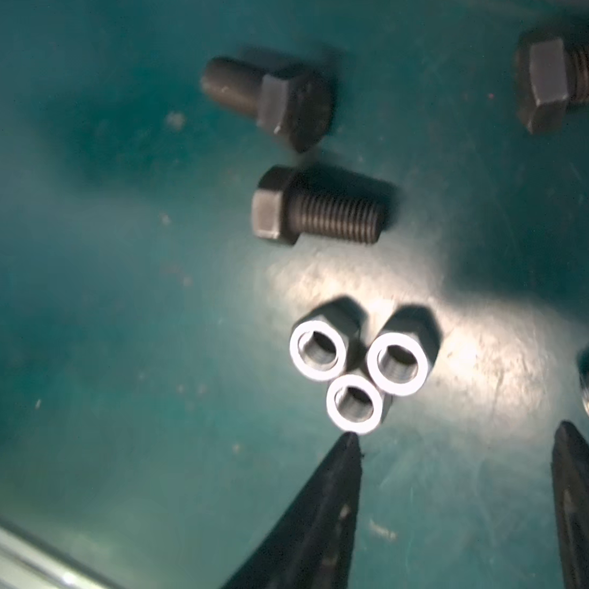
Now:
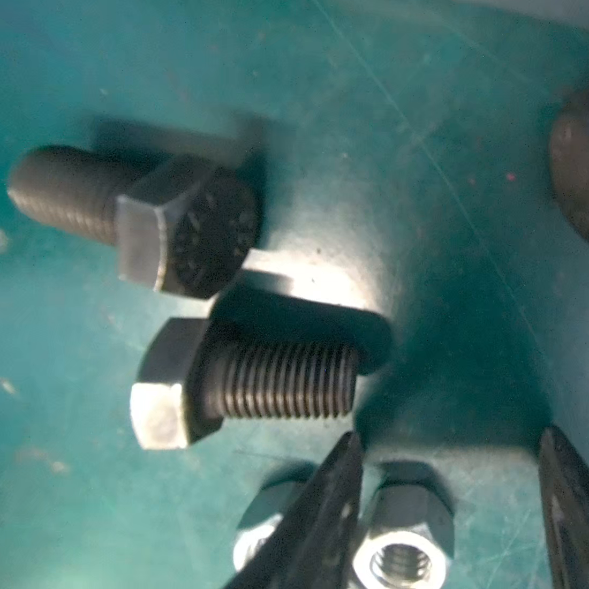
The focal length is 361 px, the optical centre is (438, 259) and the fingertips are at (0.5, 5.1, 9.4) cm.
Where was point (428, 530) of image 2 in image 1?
[418, 338]
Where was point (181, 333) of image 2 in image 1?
[280, 172]
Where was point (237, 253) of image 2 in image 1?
[317, 130]
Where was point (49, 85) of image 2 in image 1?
[223, 25]
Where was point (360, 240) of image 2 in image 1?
[392, 134]
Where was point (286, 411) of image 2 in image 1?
[336, 234]
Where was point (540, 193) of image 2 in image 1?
[510, 108]
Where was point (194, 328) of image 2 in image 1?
[288, 171]
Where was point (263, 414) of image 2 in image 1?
[323, 233]
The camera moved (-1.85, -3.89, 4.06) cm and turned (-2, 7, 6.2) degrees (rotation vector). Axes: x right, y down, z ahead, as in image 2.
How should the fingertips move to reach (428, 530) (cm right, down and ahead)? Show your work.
Same point in image 1: (418, 338)
Lens distortion: small
Corrected for the turn = (418, 338) rotated by (2, -7, -6.2) degrees = (382, 330)
Shift in y = 330 − 530 = -200 px
Pixels from centre = 330 − 259 = 71 px
Depth = (focal length × move down − pixels from centre × move ahead) / shift = (361 × (-3.89) − 71 × 4.06) / (-200) = (-1404.29 − 288.26) / (-200) = -1692.55 / (-200) = 8.5 cm
Right of the camera ≈ -0.2 cm
Down from the camera ≈ 5.9 cm
Offset = (right, down, depth) − fingertips = (-0.2, 5.9, 8.5) − (0.5, 5.1, 9.4) = (-0.7, 0.8, -0.9) cm
Between the fingers? yes
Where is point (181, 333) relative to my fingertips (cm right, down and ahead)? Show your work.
Same point in image 1: (280, 172)
Lens distortion: small, but non-square pixels can throw off triangulation
Depth ≈ 7.5 cm
Right of the camera = (x − centre x) × depth / focal length = (181 − 438) × 7.5 / 361 = -5.3 cm
Down from the camera = (y − centre y) × depth / focal length = (333 − 259) × 7.5 / 361 = 1.5 cm
Offset = (right, down, depth) − fingertips = (-5.3, 1.5, 7.5) − (0.5, 5.1, 9.4) = (-5.8, -3.6, -1.9) cm
Between the fingers? no
